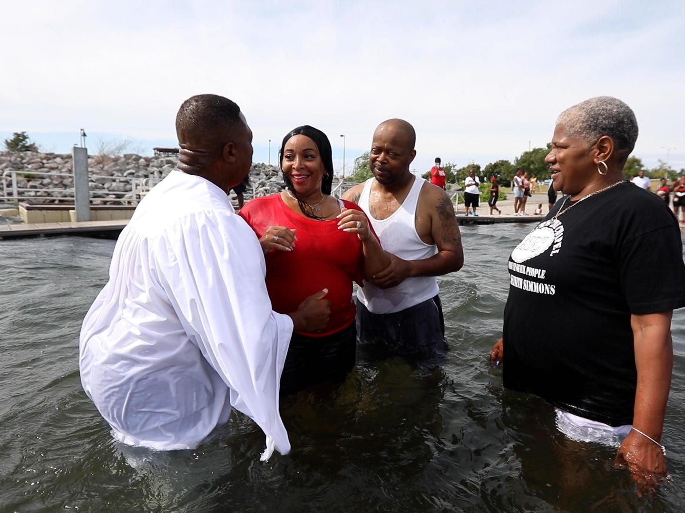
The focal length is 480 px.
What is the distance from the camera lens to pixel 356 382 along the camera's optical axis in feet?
11.1

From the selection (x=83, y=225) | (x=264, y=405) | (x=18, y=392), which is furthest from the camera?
(x=83, y=225)

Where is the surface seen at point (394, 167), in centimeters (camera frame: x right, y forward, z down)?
(35, 317, -59)

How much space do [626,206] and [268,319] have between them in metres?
1.50

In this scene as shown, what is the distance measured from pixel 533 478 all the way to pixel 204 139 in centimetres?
237

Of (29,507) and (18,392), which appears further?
(18,392)

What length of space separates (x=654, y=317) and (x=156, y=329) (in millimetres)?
1971

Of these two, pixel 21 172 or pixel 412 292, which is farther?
pixel 21 172

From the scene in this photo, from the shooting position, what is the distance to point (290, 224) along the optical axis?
8.43 ft

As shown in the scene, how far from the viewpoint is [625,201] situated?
1895mm

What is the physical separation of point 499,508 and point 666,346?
114 centimetres

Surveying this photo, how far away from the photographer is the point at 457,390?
3.64 metres

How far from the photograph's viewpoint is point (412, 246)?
3.21 meters

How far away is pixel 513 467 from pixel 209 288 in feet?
6.49

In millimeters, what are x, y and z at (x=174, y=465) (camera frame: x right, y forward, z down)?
(-758, 2242, 951)

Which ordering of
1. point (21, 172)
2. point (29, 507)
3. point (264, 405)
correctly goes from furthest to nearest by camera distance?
point (21, 172) → point (29, 507) → point (264, 405)

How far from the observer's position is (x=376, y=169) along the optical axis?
321 cm

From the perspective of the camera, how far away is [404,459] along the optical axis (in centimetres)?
276

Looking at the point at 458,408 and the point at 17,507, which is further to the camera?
the point at 458,408

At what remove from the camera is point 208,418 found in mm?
2175

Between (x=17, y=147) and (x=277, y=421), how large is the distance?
179ft

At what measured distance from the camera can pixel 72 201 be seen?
2117 centimetres

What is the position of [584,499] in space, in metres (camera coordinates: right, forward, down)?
(1.17, 2.25, 1.18)
